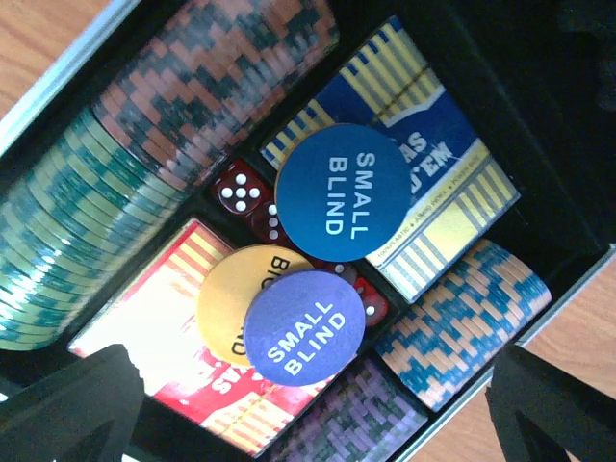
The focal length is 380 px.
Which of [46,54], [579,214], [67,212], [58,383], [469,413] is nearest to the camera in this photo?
[58,383]

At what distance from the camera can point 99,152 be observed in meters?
0.102

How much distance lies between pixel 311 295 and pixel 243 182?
48mm

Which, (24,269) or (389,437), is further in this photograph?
(389,437)

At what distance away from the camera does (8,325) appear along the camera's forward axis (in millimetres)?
109

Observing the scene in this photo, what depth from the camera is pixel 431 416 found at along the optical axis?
0.581 feet

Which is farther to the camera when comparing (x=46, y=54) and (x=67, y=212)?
(x=46, y=54)

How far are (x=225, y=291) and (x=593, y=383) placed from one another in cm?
25.8

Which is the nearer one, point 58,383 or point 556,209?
point 58,383

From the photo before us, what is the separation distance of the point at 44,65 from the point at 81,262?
0.240ft

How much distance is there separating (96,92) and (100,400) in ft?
0.276

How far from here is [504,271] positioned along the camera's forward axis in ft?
0.503

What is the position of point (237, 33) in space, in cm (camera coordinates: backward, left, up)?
(-10.2, 1.9, 5.4)

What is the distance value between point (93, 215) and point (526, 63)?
5.74 inches

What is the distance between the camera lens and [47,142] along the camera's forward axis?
0.109m

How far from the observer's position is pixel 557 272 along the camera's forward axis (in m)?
0.179

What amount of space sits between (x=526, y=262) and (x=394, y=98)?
110mm

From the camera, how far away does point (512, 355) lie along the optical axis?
0.268 feet

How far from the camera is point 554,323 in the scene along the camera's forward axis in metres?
0.224

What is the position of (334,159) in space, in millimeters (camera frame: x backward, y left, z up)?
(-128, -9, 24)

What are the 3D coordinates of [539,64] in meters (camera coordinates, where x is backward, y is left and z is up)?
(-0.127, -0.078, 0.056)

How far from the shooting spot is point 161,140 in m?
0.104

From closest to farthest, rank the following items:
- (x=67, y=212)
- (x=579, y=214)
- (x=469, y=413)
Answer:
(x=67, y=212) < (x=579, y=214) < (x=469, y=413)
